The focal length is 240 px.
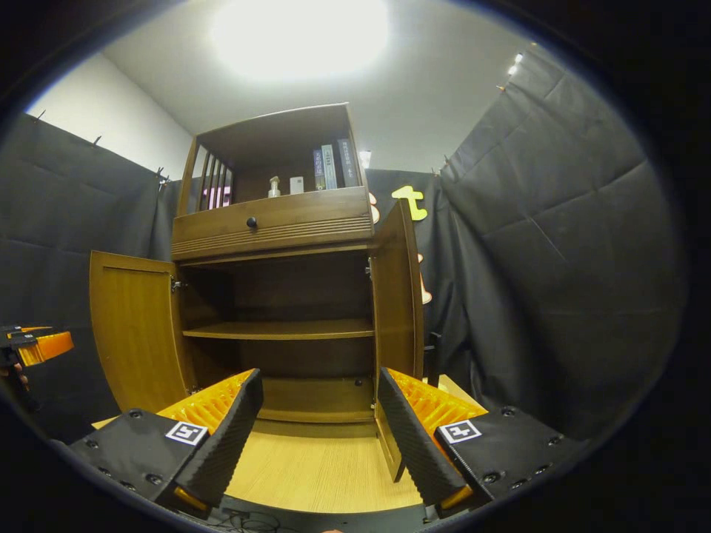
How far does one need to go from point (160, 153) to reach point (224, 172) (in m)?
1.04

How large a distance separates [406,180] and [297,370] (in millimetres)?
1365

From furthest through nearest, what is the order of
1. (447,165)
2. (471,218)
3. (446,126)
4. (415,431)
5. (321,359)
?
(446,126) → (447,165) → (471,218) → (321,359) → (415,431)

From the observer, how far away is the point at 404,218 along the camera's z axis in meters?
0.25

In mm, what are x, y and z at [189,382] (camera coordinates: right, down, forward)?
(-459, 381, 480)

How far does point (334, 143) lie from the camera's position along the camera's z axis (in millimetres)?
722

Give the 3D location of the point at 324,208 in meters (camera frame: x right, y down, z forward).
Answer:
(-0.070, -0.154, 0.536)

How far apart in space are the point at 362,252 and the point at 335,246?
81 millimetres

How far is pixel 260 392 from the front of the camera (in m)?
0.12

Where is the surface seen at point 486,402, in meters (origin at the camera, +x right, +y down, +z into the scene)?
(0.644, 0.691, 0.807)

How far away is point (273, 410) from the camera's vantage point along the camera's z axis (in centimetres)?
55.1

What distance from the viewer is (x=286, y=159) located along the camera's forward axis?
0.86 m

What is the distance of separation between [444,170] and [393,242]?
1264 millimetres

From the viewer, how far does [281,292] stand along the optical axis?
33.83 inches

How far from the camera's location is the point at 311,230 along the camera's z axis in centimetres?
52.5

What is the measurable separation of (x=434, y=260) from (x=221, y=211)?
109.6cm

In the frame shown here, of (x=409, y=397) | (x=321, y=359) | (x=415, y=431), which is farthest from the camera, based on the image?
(x=321, y=359)

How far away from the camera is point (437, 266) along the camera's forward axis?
1278mm

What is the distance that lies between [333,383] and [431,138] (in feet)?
6.53

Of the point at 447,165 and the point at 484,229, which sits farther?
the point at 447,165

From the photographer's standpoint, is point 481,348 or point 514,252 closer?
point 514,252

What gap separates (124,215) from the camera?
74.7 cm

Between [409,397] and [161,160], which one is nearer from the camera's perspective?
[409,397]
